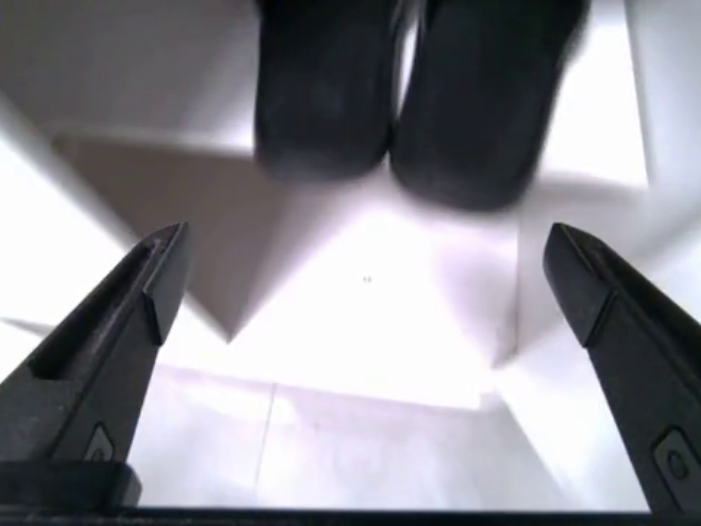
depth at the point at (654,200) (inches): 9
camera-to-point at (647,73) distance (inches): 10
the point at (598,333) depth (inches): 4
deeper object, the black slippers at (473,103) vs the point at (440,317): point at (440,317)
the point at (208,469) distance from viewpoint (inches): 22
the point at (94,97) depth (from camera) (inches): 12
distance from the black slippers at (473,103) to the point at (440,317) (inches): 10
